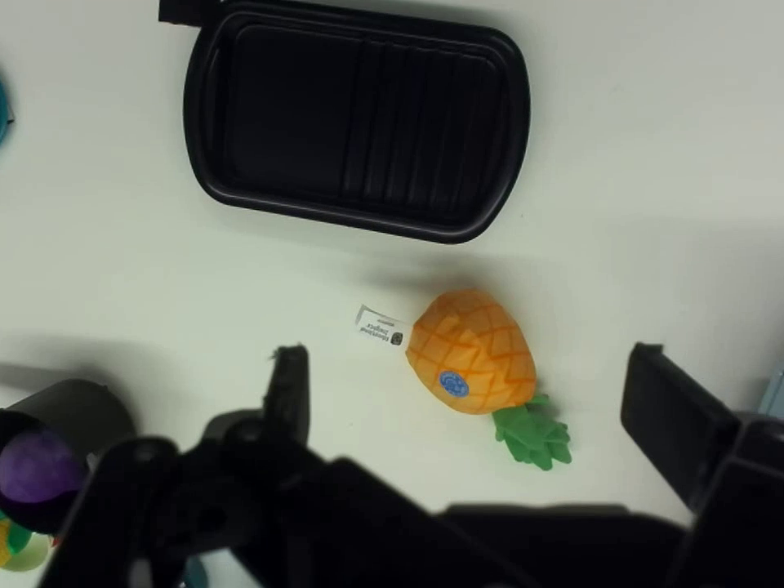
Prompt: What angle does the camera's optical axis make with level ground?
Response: ~76 deg

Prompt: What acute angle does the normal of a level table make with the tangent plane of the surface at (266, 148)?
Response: ~88 deg

